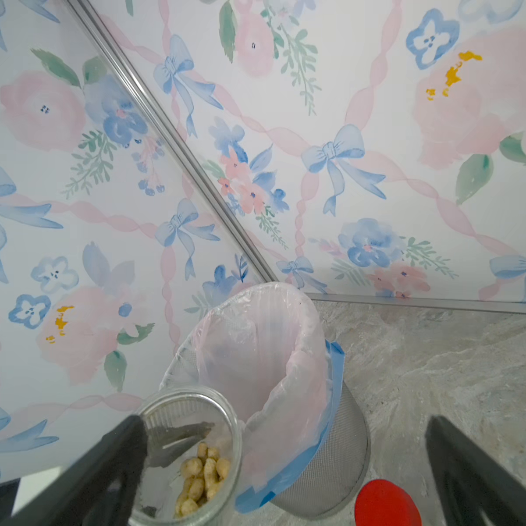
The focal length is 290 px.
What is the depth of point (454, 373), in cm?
53.1
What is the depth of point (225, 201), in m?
0.883
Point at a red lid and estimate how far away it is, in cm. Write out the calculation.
Pixel: (385, 506)
Opposite edges: (356, 502), (413, 502)
Span in pixels = 413 − 356 = 57 px
Real span ≈ 6.5 cm
Distance from the camera = focal length × real span ÷ span in pixels = 290 × 6.5 ÷ 57 = 33.1 cm
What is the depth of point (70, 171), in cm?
62.7
